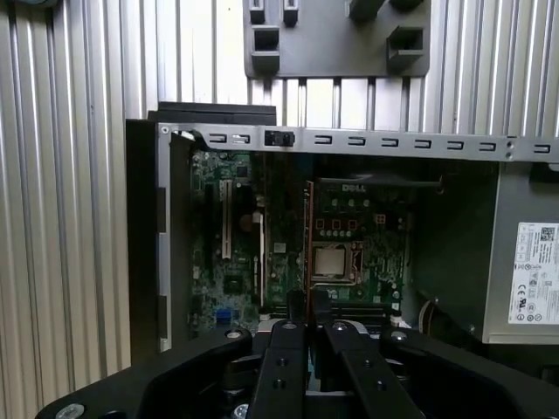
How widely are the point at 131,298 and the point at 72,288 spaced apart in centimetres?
22.3

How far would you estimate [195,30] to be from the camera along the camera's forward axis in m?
0.375

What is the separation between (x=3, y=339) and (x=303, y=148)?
1.448 feet

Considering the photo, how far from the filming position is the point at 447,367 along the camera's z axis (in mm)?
91

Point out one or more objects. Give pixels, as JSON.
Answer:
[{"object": "ram", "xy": [308, 231]}]

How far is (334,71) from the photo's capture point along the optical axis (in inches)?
14.95

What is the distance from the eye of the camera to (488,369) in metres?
0.086

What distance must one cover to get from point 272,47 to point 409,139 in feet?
0.691

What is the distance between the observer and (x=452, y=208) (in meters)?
0.312

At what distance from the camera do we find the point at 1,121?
0.382 m

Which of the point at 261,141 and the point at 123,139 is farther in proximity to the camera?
the point at 123,139

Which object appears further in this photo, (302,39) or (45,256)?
(45,256)

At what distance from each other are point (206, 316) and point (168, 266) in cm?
18.0

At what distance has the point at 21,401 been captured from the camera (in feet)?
1.384

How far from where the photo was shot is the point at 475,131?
1.288ft

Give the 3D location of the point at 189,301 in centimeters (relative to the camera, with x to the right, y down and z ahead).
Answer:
(-10.2, 9.9, 38.6)

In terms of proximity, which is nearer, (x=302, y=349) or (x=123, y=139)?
(x=302, y=349)

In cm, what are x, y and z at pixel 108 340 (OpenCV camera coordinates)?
(-20.8, 15.4, 41.4)
